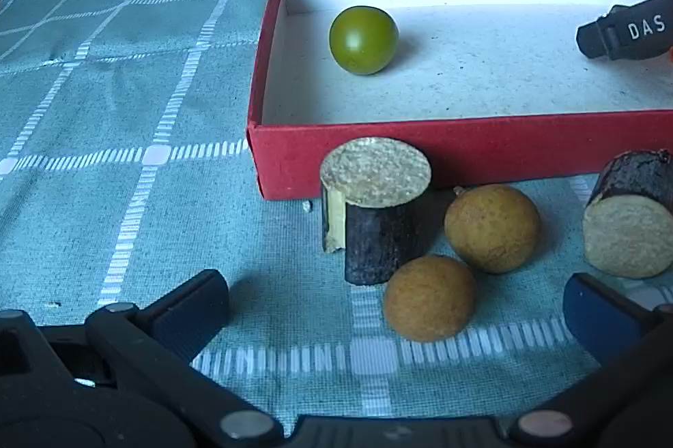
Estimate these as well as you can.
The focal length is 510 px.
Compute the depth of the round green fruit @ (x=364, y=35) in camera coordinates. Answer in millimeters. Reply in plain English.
The round green fruit @ (x=364, y=35) lies at roughly 234mm from the camera.
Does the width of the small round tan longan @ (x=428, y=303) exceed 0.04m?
no
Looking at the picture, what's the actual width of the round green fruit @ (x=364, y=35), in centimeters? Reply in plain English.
Width-wise, the round green fruit @ (x=364, y=35) comes in at 3cm.
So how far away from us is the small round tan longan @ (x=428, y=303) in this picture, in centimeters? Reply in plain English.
In this image, the depth of the small round tan longan @ (x=428, y=303) is roughly 13cm.
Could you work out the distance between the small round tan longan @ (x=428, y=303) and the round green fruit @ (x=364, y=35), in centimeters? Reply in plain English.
The straight-line distance between the small round tan longan @ (x=428, y=303) and the round green fruit @ (x=364, y=35) is 14cm.
